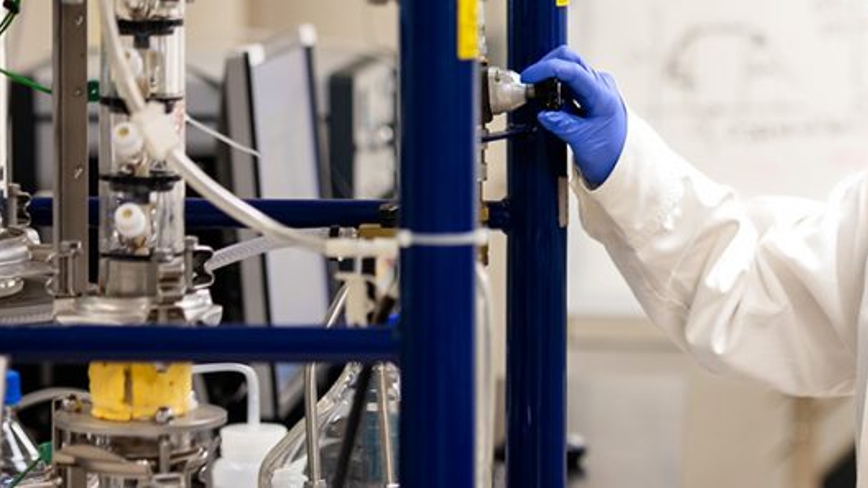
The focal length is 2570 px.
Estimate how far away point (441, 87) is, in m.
1.713
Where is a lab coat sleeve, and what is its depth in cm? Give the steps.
Location: (738, 267)
Edges: (577, 183), (852, 337)
Apparent span = sqrt((852 - 577)^2 + (337 - 183)^2) = 315 px
Actual span: about 28.8 cm
Distance from the camera = focal length * actual span / apparent span = 2570 * 28.8 / 315 = 235.0 cm
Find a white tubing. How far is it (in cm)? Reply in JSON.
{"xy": [143, 107], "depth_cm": 173.1}
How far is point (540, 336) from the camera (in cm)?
206.4
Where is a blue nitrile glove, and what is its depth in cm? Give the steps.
Location: (595, 117)
Edges: (554, 50), (610, 173)
Apparent span = sqrt((610 - 554)^2 + (173 - 50)^2) = 135 px
Actual span: about 11.2 cm
Distance from the camera = focal length * actual span / apparent span = 2570 * 11.2 / 135 = 213.2 cm
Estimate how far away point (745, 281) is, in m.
2.342
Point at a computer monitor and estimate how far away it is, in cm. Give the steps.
Location: (278, 173)
Edges: (272, 41), (288, 409)
Apparent span = sqrt((288 - 272)^2 + (409 - 41)^2) = 368 px
Actual span: about 38.8 cm
Distance from the camera = focal length * actual span / apparent span = 2570 * 38.8 / 368 = 271.0 cm
